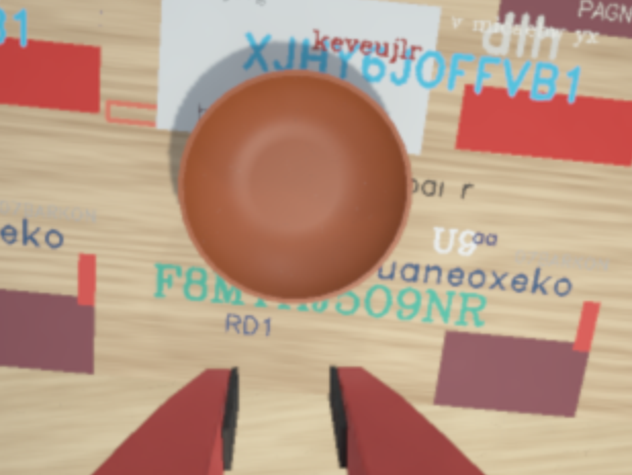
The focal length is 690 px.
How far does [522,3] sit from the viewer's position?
401 mm

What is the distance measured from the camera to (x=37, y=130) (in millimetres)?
406

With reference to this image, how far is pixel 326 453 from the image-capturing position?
0.457m

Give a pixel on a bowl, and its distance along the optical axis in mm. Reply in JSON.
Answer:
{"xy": [295, 187], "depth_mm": 414}

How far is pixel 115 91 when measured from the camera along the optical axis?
1.322ft

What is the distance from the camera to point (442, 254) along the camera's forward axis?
431 mm

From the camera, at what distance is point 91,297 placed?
42.8 cm

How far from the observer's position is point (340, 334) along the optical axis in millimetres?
439
